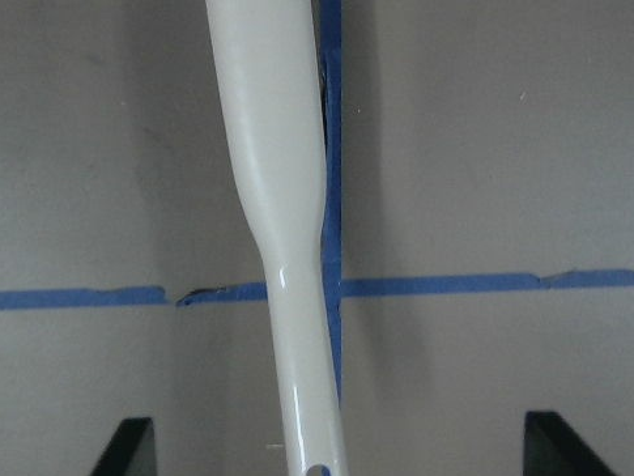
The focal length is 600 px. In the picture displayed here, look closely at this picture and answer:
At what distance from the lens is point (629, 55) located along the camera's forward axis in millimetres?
291

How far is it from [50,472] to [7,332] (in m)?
0.08

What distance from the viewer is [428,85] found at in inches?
11.20

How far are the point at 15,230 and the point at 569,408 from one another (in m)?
0.31

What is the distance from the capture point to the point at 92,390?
0.31 meters

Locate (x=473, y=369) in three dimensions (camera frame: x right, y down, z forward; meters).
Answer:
(0.084, 0.070, 0.331)

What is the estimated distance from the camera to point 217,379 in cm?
31.7

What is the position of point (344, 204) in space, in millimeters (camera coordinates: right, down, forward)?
(13, -16, 297)

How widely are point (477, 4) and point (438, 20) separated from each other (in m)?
0.02

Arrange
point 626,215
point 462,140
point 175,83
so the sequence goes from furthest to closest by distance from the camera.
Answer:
point 626,215 → point 462,140 → point 175,83

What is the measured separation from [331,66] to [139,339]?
165 millimetres

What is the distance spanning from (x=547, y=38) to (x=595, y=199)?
8.5cm

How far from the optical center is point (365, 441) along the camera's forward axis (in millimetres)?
336

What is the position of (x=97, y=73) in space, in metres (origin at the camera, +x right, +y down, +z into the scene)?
(-0.100, -0.074, 0.268)

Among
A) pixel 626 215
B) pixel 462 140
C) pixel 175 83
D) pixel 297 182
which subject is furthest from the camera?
pixel 626 215

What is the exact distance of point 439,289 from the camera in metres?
0.32

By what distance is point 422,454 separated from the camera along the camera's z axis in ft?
1.12

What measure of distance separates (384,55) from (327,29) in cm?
2.9

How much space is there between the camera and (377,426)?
13.17 inches

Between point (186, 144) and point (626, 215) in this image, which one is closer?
point (186, 144)

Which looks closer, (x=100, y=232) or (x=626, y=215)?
(x=100, y=232)

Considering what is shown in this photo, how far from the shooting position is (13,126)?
0.886 ft

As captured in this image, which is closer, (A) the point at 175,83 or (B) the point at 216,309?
(A) the point at 175,83
